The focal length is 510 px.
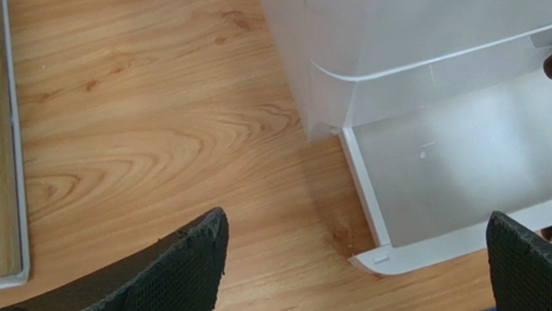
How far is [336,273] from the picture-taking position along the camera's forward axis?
343 mm

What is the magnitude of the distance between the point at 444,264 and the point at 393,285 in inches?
1.51

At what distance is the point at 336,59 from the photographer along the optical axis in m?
0.200

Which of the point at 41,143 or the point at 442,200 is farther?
the point at 41,143

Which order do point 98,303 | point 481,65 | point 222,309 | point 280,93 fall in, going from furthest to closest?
point 280,93
point 222,309
point 481,65
point 98,303

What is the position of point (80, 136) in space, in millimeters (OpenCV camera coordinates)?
(-132, -13, 377)

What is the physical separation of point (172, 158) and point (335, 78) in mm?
182

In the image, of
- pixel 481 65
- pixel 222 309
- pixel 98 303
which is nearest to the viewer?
pixel 98 303

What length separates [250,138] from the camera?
36.8 cm

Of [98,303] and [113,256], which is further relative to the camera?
[113,256]

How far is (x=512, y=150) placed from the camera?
351 millimetres

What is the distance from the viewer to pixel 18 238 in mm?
357

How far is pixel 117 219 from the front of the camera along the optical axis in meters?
0.362

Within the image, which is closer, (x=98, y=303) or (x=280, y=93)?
(x=98, y=303)

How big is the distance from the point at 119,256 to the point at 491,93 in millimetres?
285

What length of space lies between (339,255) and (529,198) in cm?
14.3

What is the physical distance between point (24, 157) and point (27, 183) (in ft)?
0.060

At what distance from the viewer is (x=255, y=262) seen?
349mm

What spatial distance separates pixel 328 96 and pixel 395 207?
0.447ft

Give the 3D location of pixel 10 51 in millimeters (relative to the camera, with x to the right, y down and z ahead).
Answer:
(-184, -73, 392)

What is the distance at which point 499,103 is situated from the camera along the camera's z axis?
1.177 feet

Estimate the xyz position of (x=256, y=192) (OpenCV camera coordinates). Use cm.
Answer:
(-1.2, 2.6, 35.9)

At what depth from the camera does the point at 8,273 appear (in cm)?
34.8
